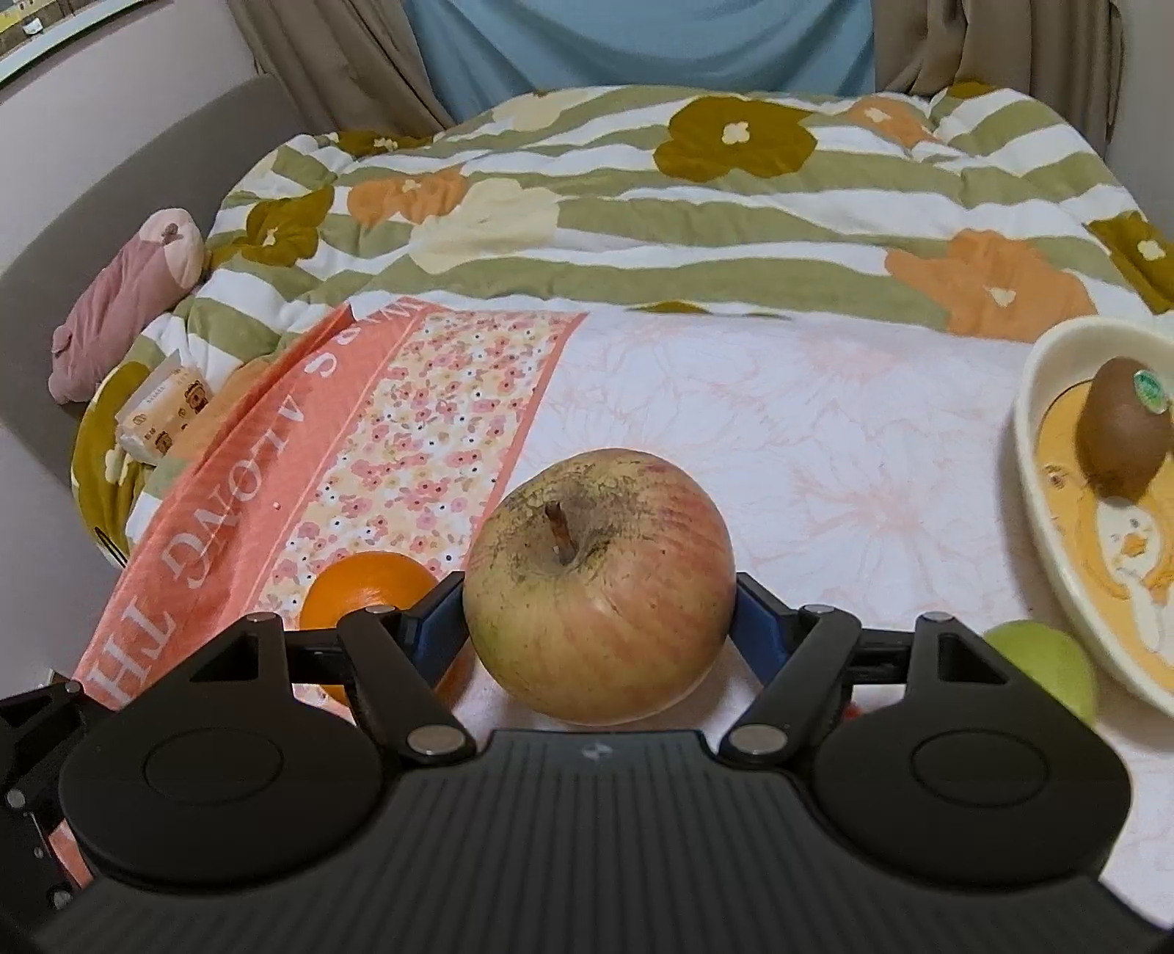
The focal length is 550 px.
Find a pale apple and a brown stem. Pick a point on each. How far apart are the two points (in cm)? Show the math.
Pale apple: at (601, 574), depth: about 10.4 cm
Brown stem: at (564, 544), depth: about 11.6 cm
Gap in the image plane: about 0.9 cm
Depth gap = 11.6 - 10.4 = 1.2 cm
Straight-line distance = sqrt(gap in the image plane^2 + depth gap^2) = sqrt(0.9^2 + 1.2^2) = 1.5 cm
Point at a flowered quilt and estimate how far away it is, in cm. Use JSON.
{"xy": [963, 213], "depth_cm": 54.5}
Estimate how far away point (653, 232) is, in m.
0.658
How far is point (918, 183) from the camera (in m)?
0.568
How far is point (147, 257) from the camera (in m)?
0.665
